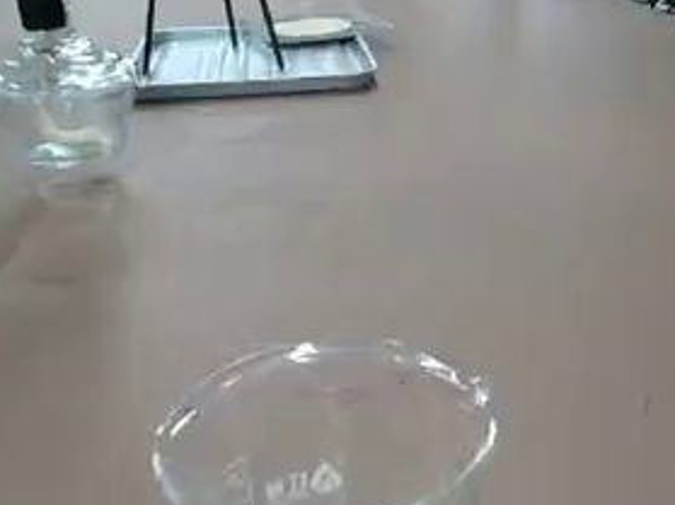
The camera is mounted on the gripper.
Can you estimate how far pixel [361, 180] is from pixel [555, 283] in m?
They're about 0.170 meters apart.
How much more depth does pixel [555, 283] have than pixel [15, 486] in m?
Depth difference is 0.099 meters.
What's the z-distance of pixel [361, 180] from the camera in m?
Maybe 0.520 meters.
